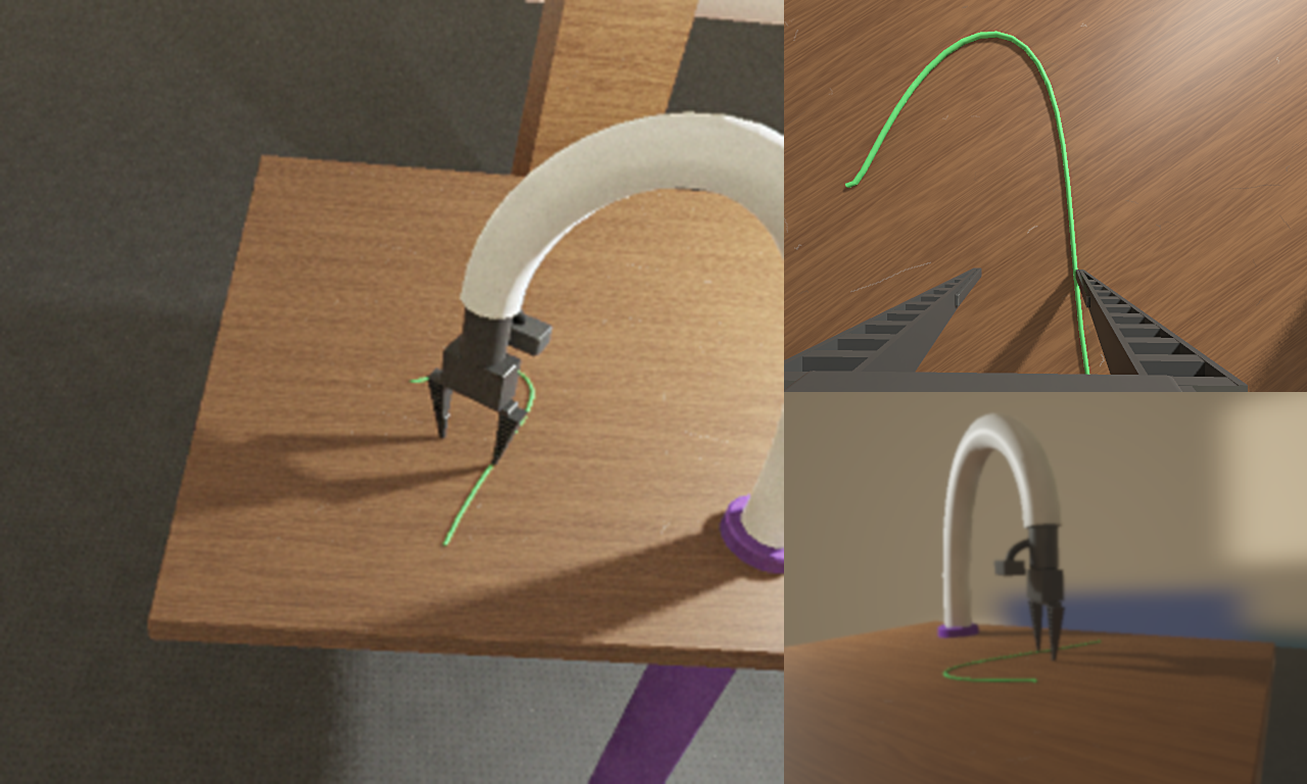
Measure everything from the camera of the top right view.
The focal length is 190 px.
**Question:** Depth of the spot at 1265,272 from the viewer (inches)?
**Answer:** 5.3 in.

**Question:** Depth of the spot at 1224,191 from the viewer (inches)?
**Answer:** 5.3 in.

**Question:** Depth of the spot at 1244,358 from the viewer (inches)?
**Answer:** 5.3 in.

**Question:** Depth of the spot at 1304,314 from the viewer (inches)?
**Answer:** 5.4 in.

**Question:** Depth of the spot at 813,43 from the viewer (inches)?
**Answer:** 4.8 in.

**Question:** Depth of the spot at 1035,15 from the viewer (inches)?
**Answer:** 5.1 in.

